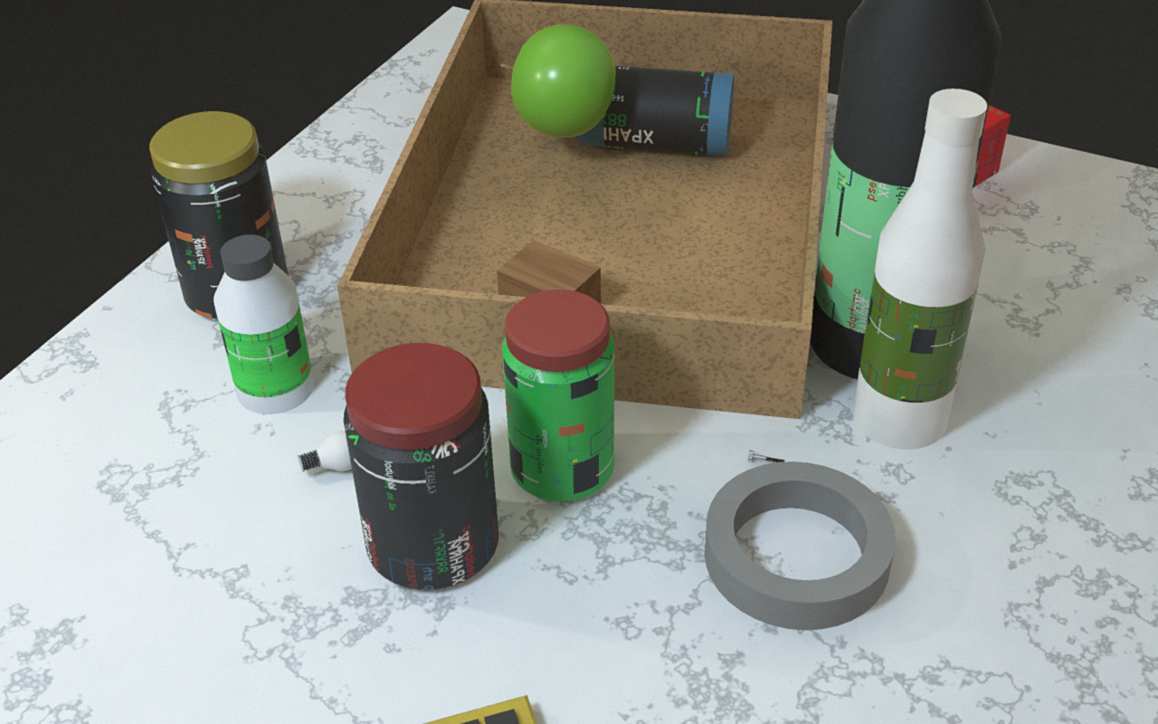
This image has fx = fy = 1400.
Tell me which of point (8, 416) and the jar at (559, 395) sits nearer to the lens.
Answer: jar at (559, 395)
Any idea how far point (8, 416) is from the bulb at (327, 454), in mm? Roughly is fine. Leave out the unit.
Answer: 228
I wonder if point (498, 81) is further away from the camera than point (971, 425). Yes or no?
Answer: Yes.
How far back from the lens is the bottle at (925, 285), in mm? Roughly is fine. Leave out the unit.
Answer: 792
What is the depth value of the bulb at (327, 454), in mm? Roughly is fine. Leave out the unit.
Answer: 855
